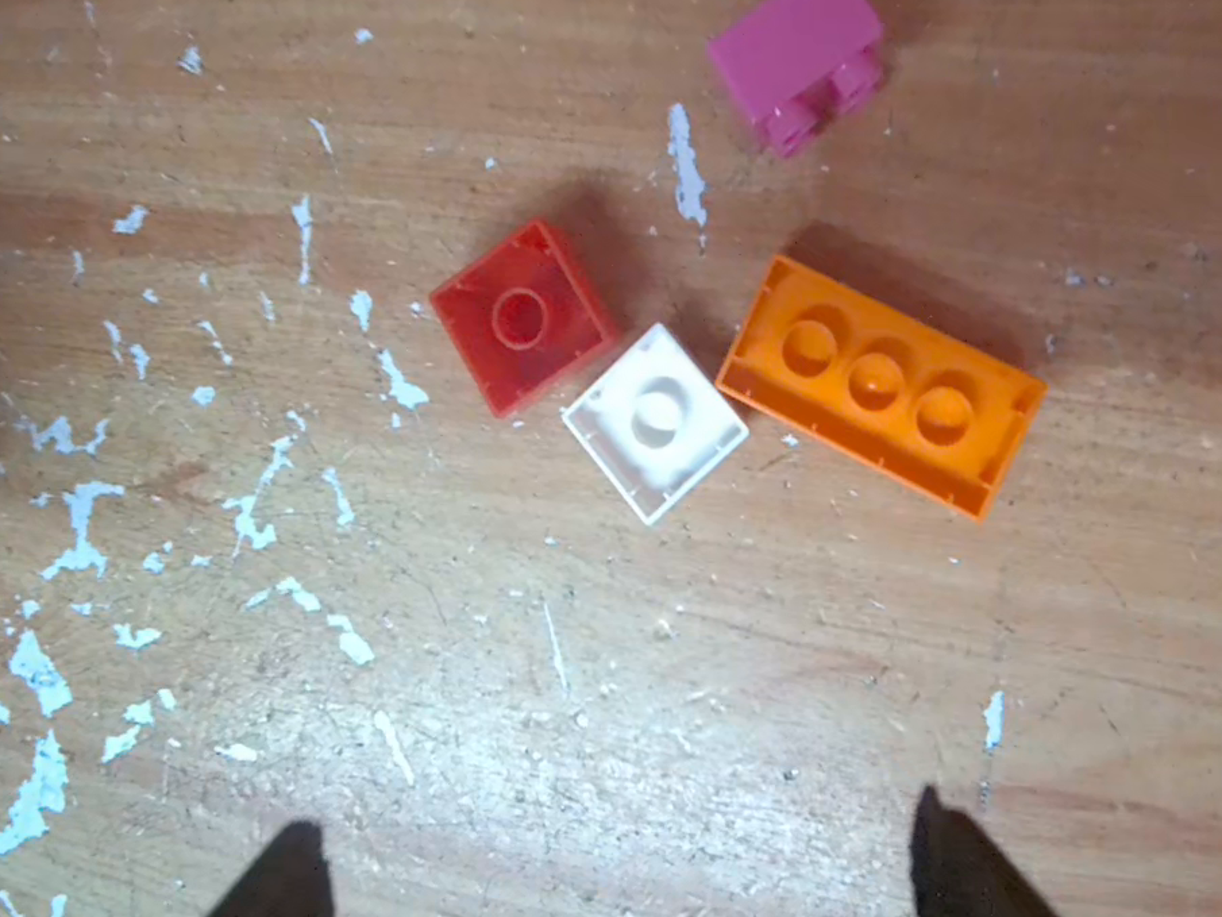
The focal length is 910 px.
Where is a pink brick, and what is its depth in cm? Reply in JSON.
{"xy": [800, 68], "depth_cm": 18.6}
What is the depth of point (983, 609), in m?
0.210
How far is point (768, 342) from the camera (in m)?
0.207
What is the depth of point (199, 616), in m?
0.248
